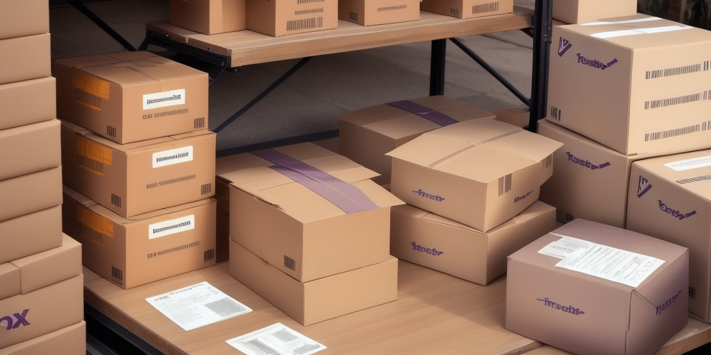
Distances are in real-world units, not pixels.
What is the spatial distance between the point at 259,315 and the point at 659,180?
4.12ft

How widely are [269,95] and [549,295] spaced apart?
14.4ft

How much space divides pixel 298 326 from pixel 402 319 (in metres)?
0.31

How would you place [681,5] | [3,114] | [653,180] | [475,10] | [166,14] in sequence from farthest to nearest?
[166,14], [681,5], [475,10], [653,180], [3,114]

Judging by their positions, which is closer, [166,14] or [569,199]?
[569,199]

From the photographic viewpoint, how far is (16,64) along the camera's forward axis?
2.03 meters

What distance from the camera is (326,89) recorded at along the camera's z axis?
661 cm

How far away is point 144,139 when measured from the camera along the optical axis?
2.50 metres

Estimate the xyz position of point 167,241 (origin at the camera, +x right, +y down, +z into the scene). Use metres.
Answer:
(-0.59, 0.20, 2.60)

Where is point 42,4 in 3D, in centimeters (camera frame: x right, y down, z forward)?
(-78, -43, 204)

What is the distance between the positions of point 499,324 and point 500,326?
0.6 inches

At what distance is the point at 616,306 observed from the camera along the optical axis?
2.11 m

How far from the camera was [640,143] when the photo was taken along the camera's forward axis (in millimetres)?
2574

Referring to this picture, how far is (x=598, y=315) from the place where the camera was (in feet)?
7.04

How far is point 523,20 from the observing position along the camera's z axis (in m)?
3.34

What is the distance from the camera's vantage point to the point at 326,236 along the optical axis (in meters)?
2.35

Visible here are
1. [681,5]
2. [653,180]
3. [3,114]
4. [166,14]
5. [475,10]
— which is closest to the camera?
[3,114]

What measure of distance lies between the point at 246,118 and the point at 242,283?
10.8 ft

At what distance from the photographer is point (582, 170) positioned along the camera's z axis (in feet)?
9.14

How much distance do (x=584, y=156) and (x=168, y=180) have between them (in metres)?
1.37

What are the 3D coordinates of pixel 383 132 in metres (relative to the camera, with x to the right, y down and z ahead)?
(0.11, -0.17, 3.11)

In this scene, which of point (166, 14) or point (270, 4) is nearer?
point (270, 4)
